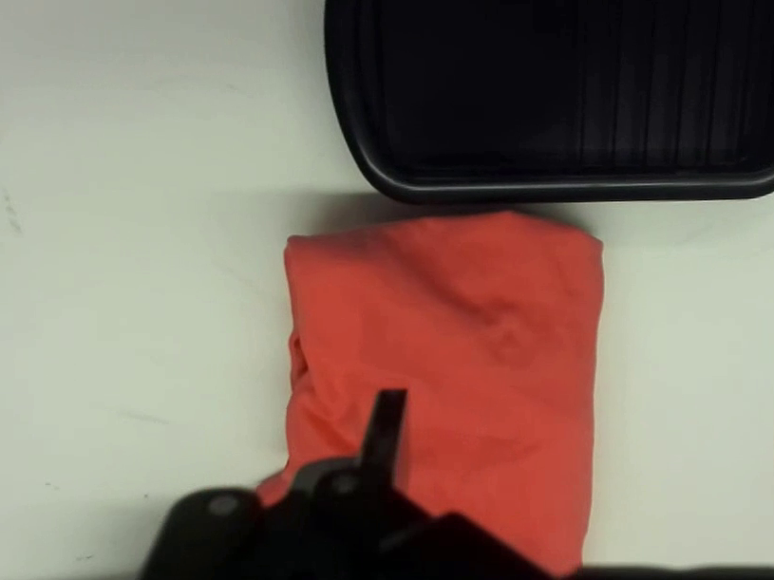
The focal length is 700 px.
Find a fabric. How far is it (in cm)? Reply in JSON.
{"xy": [447, 305], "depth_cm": 35.0}
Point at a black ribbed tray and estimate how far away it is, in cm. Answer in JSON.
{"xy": [527, 91], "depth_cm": 36.7}
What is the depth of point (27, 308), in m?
0.399
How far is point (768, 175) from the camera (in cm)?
36.1
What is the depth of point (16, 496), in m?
0.435
